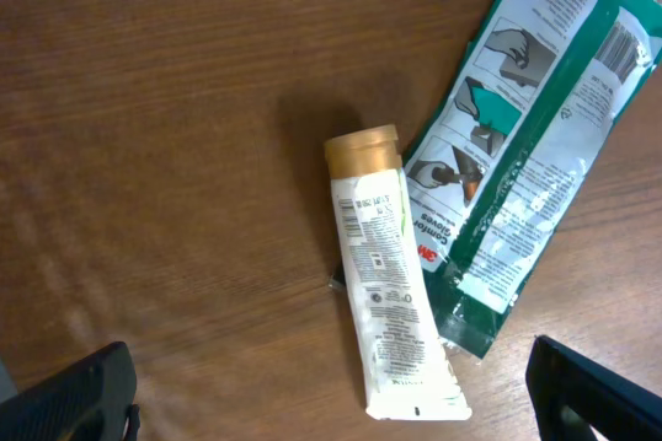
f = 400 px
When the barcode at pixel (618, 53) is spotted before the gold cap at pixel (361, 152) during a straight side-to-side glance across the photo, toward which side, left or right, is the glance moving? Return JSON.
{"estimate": "left"}
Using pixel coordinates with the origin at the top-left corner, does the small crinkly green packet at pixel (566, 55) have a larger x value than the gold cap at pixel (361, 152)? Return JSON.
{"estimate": "yes"}
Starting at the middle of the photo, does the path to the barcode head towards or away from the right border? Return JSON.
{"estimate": "towards"}
